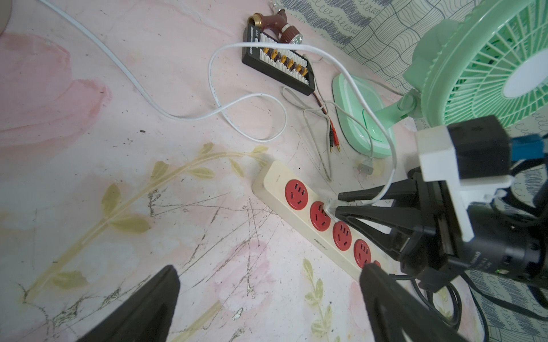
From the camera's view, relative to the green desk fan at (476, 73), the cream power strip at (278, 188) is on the left.
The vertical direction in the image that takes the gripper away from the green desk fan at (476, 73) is down.
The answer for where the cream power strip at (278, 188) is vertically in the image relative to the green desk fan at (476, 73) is down.
